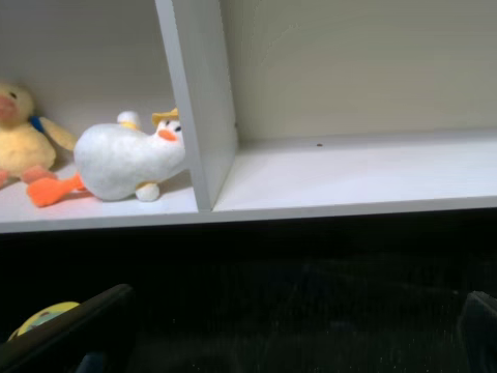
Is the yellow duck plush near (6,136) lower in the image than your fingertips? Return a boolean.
False.
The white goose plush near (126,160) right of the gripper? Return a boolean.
false
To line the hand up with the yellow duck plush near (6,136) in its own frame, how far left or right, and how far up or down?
It's 33.5 centimetres to the left and 5.2 centimetres down in the gripper's frame.
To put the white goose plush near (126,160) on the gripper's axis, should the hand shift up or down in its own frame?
In the gripper frame, the vertical direction toward the white goose plush near (126,160) is down.
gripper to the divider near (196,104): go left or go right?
Left, I think.
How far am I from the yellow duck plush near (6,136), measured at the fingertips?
44.1 centimetres away.
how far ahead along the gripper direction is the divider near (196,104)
I'd say 21.1 centimetres.
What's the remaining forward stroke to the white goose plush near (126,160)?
Estimated 21.3 centimetres.
